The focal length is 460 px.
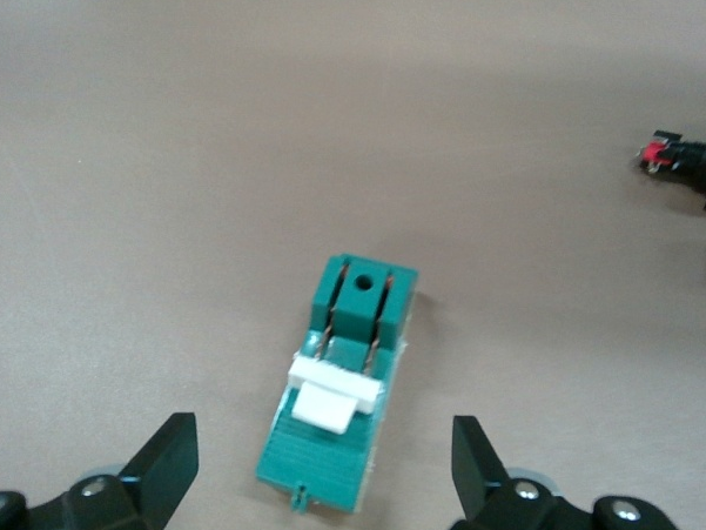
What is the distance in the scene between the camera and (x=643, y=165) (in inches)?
12.11

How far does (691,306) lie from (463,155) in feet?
0.542

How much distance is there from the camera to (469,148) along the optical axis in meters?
0.326

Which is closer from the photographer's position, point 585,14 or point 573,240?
point 573,240

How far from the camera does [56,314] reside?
0.847 ft

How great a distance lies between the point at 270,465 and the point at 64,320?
158 mm

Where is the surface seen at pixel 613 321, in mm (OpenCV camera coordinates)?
(143, 31, 247)

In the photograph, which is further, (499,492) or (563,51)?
(563,51)

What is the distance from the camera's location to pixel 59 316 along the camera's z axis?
0.258 meters

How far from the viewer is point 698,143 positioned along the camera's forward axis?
0.945 ft

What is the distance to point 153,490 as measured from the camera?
0.118 metres

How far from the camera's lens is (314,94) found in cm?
36.6

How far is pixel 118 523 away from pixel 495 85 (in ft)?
1.235

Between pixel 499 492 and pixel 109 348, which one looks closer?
pixel 499 492

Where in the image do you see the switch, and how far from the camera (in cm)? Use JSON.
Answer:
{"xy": [344, 375], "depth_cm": 18.9}

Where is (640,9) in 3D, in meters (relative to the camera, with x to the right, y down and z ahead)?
(0.269, -0.238, 0.425)

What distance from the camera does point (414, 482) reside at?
20.5 centimetres

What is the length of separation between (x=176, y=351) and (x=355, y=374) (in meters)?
0.109
